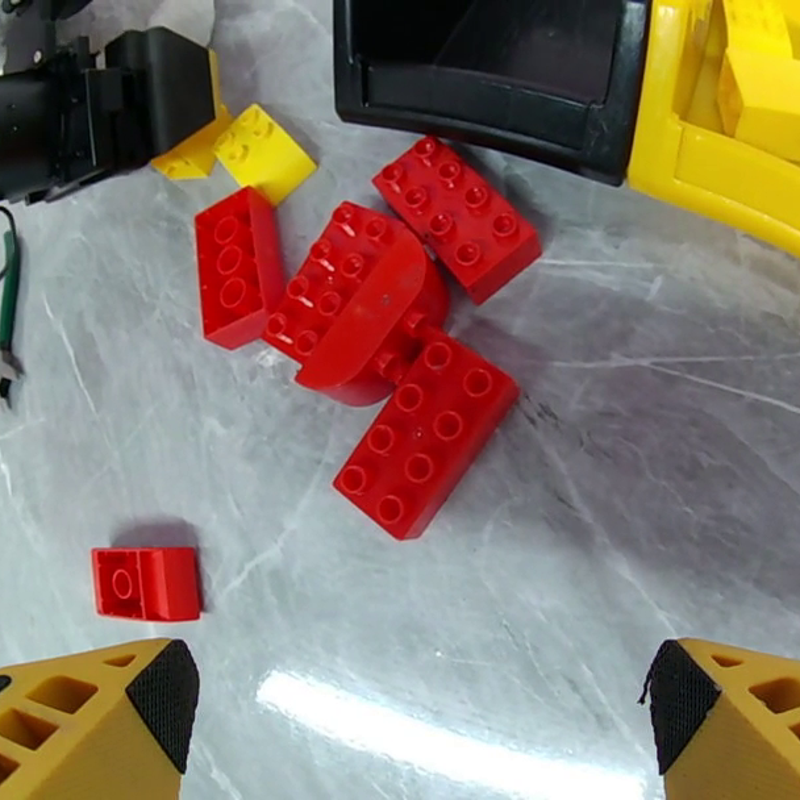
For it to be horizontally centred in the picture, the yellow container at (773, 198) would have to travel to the left.
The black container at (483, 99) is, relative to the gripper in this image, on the right.
